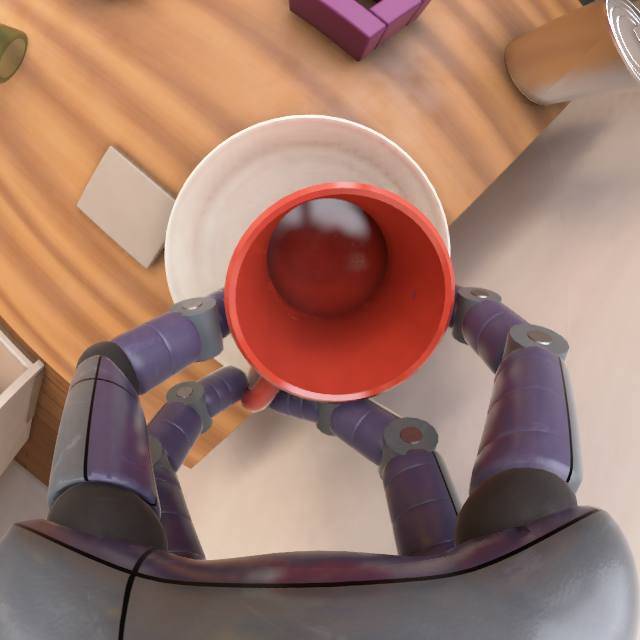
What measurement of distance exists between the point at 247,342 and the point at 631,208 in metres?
0.31

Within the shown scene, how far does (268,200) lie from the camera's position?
0.676ft

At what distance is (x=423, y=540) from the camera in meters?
0.07

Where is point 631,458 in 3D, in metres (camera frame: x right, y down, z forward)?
(0.153, 0.068, 0.090)

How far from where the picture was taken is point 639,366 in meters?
0.11

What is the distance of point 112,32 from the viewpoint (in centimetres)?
14.1

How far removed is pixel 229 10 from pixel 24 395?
174.8 cm

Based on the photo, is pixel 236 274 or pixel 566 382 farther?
pixel 236 274

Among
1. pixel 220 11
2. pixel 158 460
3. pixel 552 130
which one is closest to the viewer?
pixel 158 460

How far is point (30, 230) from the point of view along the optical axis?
0.20m

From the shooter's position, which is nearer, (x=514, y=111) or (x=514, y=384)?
(x=514, y=384)

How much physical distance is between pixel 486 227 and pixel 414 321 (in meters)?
0.28

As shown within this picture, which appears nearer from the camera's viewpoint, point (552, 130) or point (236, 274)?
point (236, 274)

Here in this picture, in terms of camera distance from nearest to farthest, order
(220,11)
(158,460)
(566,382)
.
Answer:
(566,382), (158,460), (220,11)

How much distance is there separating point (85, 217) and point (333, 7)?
0.24 metres

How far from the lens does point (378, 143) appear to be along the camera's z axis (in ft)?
0.52

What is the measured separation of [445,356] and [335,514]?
166 mm

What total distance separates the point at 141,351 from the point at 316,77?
211 mm

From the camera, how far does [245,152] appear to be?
0.17 metres

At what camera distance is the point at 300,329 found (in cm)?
17.1

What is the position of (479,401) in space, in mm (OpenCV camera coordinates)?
(114, 58, 201)

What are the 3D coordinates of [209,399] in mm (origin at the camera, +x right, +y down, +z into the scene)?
(-51, 37, 138)

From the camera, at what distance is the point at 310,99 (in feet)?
0.61
